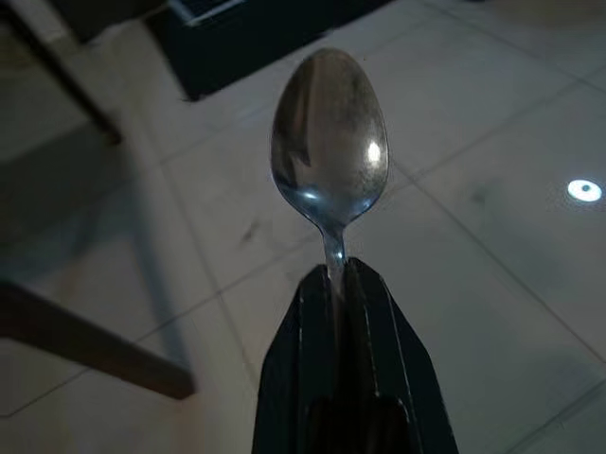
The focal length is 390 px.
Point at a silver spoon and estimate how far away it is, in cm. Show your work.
Pixel: (329, 137)
Edges: (285, 198), (378, 198)
Apparent size = 378 - 285 = 93 px
True size ≈ 3.0 cm
Depth = focal length * true size / apparent size = 390 * 3.0 / 93 = 12.6 cm
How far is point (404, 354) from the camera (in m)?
0.07
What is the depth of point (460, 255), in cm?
82.7
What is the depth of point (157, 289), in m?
0.98
